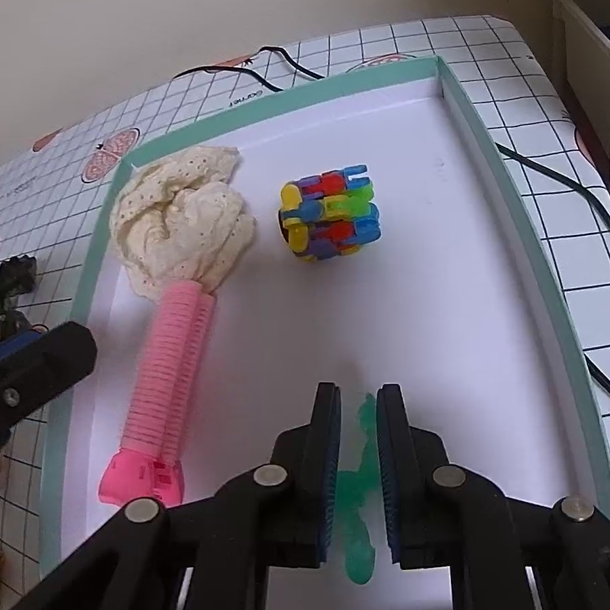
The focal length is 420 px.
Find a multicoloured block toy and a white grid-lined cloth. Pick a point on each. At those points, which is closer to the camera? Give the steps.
Multicoloured block toy: at (329, 215), depth: about 17.5 cm
White grid-lined cloth: at (41, 209), depth: about 33.2 cm
Compare the depths: 17.5 < 33.2
Answer: multicoloured block toy
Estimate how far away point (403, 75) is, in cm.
24.3
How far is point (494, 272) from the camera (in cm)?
18.0
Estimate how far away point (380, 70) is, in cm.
24.0
